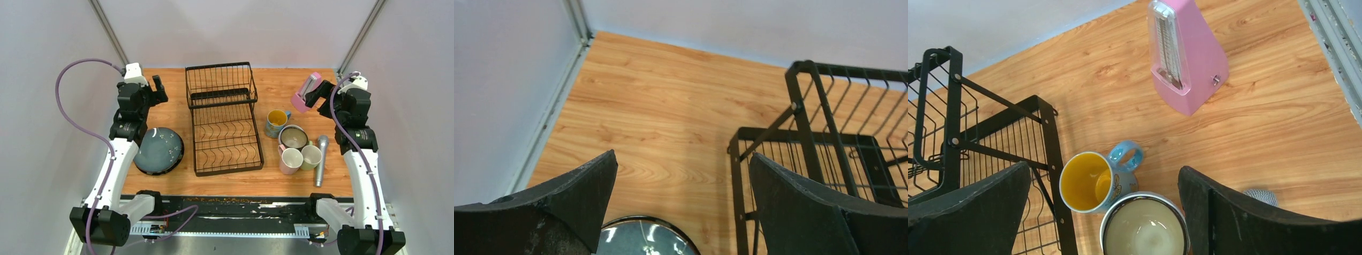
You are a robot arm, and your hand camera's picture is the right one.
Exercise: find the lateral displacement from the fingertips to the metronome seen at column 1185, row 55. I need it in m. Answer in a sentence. The left/right gap between the gripper fingers and the metronome seen at column 1185, row 55 measures 0.101 m right.
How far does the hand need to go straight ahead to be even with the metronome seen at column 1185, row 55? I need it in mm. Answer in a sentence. The along-axis distance from the fingertips to the metronome seen at column 1185, row 55 works out to 209 mm.
